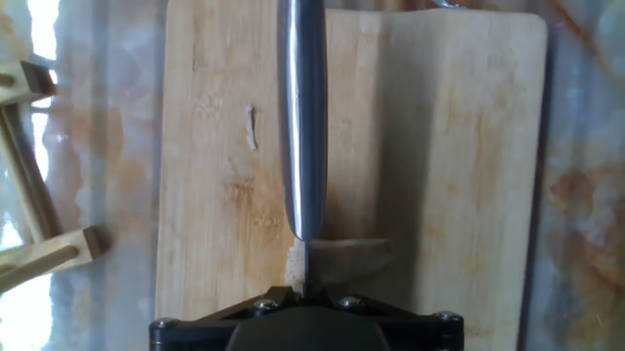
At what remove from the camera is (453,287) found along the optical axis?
28.7cm

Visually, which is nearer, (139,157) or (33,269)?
(33,269)

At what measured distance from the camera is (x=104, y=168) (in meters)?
0.291

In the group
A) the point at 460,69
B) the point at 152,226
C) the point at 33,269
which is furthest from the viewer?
the point at 152,226

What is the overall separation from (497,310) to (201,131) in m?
0.223

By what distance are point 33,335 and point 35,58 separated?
184mm

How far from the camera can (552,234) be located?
30.4cm

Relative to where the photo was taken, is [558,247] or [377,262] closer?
[377,262]

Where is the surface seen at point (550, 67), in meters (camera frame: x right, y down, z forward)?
(0.156, -0.069, 0.295)

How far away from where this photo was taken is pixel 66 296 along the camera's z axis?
297mm

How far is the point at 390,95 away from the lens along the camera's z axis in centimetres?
27.5

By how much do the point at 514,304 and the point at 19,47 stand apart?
36.0 centimetres

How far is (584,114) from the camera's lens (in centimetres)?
29.8

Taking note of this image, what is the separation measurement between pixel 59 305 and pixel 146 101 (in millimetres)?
149

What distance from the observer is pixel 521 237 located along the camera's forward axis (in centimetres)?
28.4

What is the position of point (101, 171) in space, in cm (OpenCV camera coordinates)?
(-14.1, 0.0, 29.1)

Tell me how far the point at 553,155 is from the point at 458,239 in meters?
0.089

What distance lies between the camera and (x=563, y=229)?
0.304 metres

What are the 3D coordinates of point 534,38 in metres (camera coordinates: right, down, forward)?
(0.135, -0.082, 0.273)

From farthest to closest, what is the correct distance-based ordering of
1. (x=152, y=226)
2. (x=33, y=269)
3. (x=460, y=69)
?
(x=152, y=226)
(x=460, y=69)
(x=33, y=269)

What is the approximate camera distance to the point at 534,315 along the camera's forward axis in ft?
1.013

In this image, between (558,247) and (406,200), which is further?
(558,247)

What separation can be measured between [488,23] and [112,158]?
0.254 m
